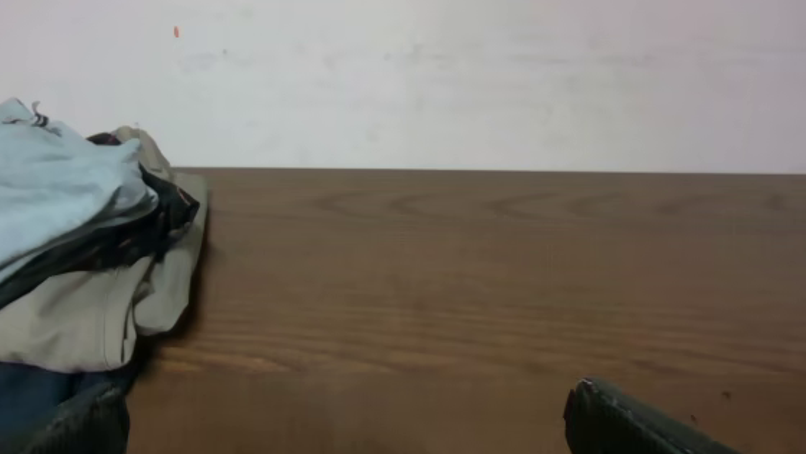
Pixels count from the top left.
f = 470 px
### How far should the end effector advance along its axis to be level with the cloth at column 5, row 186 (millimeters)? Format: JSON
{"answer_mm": 198}

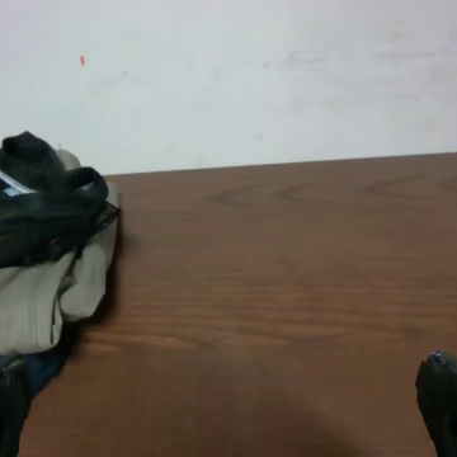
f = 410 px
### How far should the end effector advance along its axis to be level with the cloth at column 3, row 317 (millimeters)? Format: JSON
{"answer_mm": 151}

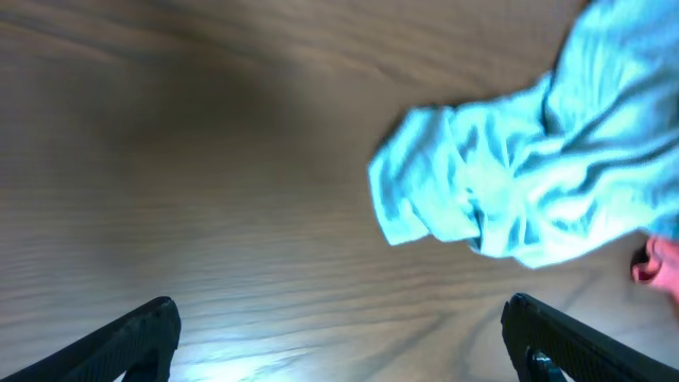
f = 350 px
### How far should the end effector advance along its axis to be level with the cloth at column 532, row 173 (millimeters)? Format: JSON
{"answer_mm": 196}

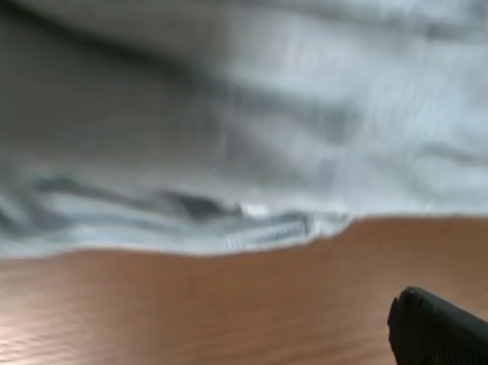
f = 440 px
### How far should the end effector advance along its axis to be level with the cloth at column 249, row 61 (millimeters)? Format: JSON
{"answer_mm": 102}

